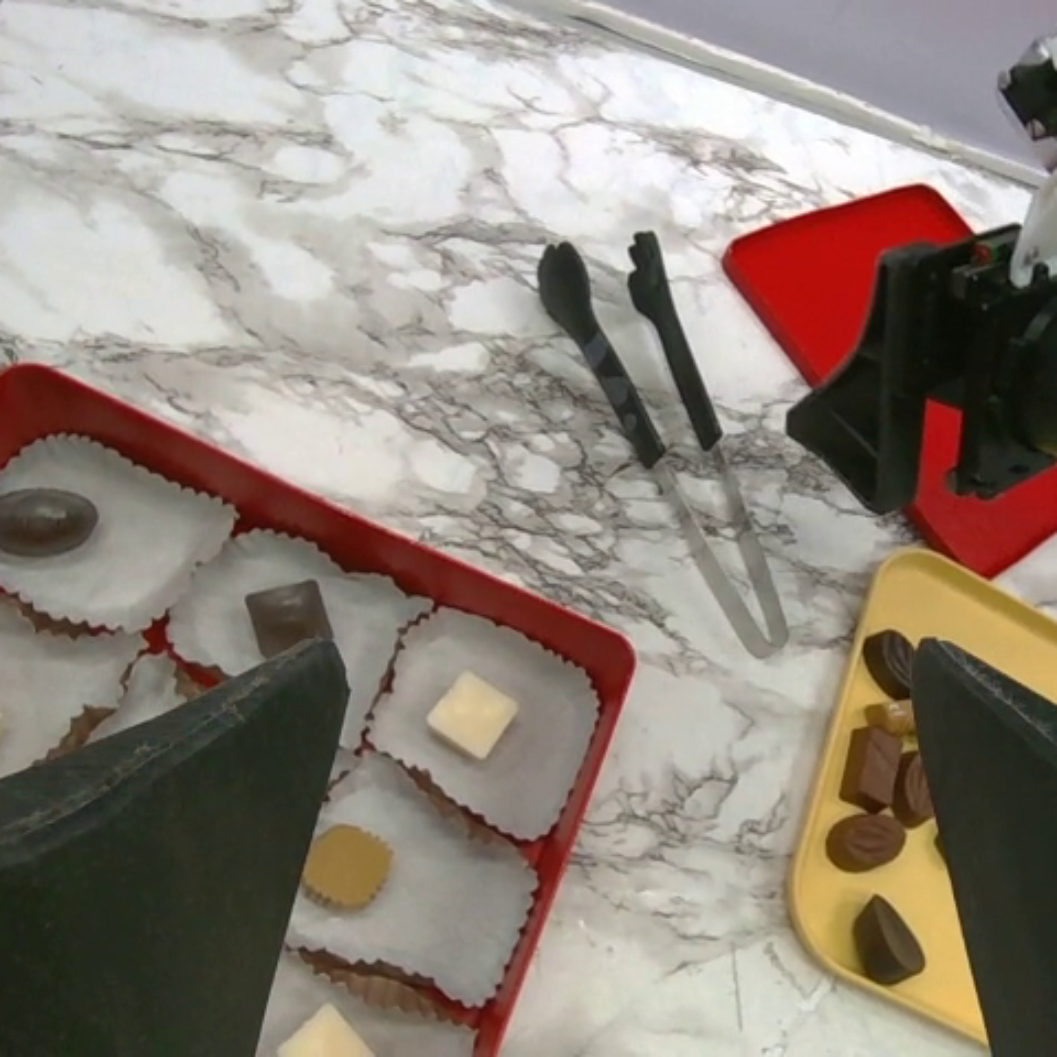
* **distance from the red box at (29, 406) to the cream square at (472, 716) (cm):** 19.8
* **the cream square at (472, 716) span across (cm):** 2.8
* **the cream square at (472, 716) camera distance (cm):** 37.3
